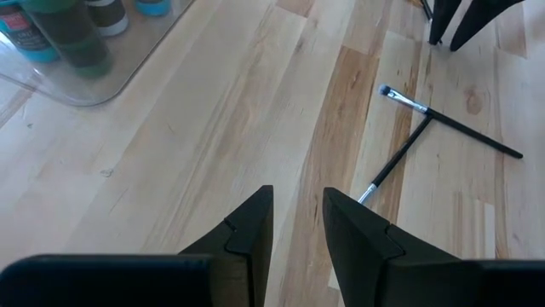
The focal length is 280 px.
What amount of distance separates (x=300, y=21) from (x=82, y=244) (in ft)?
0.917

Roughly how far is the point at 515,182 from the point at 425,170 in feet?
0.309

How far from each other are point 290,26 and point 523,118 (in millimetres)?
268

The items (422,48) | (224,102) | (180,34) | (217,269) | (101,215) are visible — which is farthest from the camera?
(422,48)

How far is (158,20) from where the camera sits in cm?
26.4

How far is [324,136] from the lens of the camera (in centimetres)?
24.4

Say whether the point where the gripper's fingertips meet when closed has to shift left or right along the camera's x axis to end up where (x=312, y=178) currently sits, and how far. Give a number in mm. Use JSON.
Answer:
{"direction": "right", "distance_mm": 22}

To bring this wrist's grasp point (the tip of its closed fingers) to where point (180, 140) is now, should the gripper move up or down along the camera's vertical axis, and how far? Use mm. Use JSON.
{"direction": "up", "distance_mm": 32}

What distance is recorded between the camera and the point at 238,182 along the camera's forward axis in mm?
216

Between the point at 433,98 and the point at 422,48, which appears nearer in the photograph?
the point at 433,98

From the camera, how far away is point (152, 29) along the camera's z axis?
0.258 metres

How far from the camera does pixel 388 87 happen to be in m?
0.274

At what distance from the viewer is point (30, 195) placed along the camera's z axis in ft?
0.616

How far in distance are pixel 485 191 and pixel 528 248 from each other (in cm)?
5.5

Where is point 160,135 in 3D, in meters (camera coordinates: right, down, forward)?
(-0.091, -0.017, 0.220)

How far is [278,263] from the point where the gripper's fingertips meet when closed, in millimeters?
105

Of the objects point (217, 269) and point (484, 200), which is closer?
point (217, 269)

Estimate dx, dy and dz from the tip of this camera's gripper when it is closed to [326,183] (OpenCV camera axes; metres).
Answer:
(0.033, 0.004, 0.118)

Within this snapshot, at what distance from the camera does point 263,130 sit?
23.7 centimetres

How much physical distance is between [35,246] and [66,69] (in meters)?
0.140

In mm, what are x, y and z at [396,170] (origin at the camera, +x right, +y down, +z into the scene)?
(108, 13, 243)

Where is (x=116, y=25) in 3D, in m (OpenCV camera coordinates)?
(-0.139, -0.115, 0.240)

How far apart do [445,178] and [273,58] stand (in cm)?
19.5

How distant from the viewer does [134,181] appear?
0.203 meters

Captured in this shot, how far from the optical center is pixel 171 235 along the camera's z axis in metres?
0.193

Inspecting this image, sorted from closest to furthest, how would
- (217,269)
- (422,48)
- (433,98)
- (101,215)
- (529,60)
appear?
1. (217,269)
2. (101,215)
3. (433,98)
4. (422,48)
5. (529,60)

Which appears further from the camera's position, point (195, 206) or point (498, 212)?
point (498, 212)
